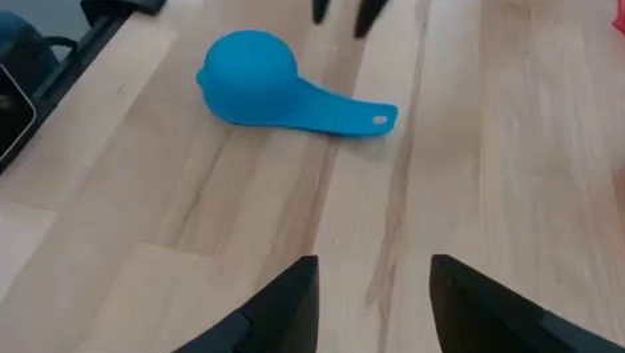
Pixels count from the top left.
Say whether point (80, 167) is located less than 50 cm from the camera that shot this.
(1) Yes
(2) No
1
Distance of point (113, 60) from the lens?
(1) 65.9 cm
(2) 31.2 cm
2
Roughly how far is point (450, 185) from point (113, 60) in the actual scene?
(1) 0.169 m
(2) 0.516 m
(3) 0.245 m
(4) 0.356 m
3
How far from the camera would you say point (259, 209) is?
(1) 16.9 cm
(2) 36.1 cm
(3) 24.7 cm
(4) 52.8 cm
3
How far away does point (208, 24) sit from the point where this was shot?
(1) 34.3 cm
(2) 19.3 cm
1
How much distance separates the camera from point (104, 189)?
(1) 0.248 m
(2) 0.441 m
1
